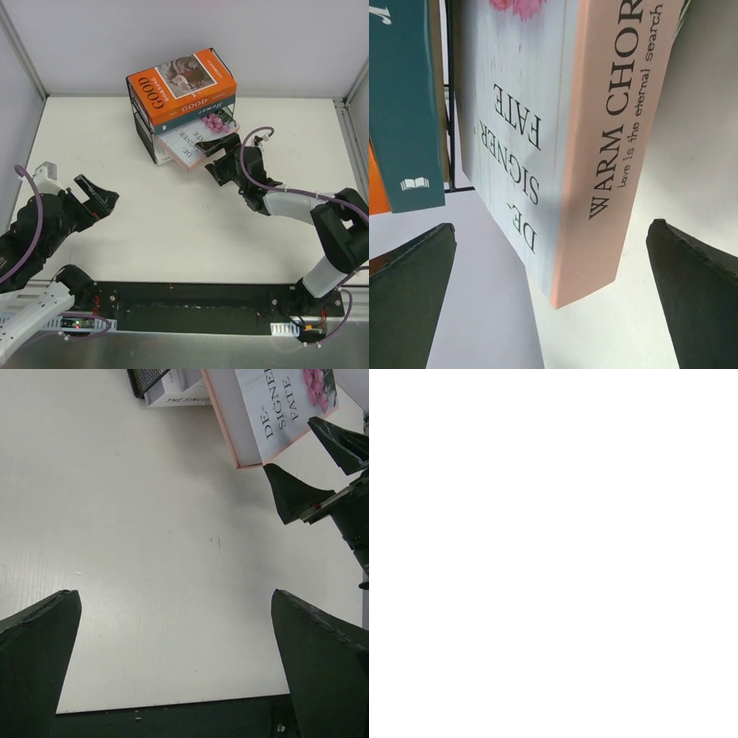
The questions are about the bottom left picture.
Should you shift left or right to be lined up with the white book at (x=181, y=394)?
Right
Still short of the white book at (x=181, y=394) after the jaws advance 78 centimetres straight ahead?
No
